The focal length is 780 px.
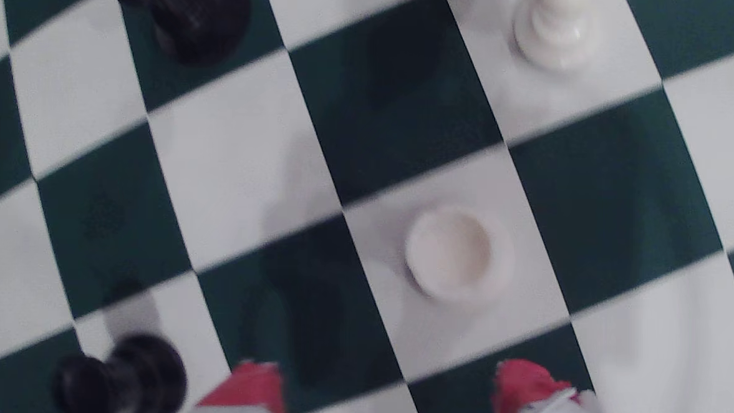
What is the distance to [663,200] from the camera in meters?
0.150

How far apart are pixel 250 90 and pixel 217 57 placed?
11 millimetres

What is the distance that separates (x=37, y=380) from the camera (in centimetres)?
17.3

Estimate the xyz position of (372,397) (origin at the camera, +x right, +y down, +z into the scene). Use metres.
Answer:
(0.001, 0.040, 0.157)

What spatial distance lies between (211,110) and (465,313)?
7.1 cm

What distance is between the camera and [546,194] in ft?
0.507

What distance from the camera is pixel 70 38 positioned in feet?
0.580

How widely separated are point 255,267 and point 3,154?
0.258 ft

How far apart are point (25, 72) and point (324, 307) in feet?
0.332

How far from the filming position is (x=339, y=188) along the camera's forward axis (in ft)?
0.532

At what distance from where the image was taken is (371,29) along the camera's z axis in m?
0.163

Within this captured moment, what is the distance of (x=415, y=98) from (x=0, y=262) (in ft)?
0.371

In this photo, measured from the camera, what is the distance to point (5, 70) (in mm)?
180

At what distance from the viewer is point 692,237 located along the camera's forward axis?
148 millimetres

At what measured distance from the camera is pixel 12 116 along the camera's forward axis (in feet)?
0.587

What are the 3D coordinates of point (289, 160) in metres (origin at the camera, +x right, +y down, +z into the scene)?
(-0.017, -0.010, 0.164)

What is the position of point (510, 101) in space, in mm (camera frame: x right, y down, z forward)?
(29, -22, 157)

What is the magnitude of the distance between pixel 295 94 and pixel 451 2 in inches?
1.54
